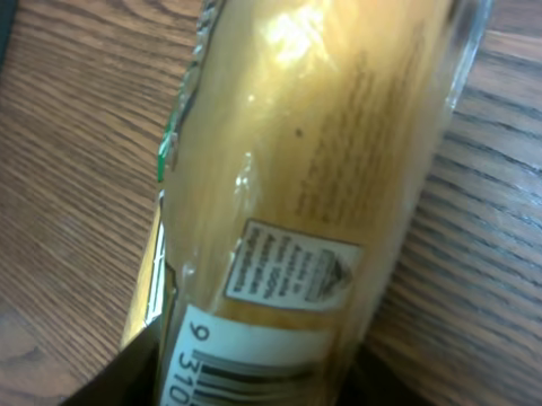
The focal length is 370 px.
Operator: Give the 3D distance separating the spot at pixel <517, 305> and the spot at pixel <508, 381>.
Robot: 1.9 centimeters
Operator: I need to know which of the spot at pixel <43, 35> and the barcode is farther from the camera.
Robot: The spot at pixel <43, 35>
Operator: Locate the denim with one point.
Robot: The camera can't see the denim from here.
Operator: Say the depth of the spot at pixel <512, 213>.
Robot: 9.3 centimeters
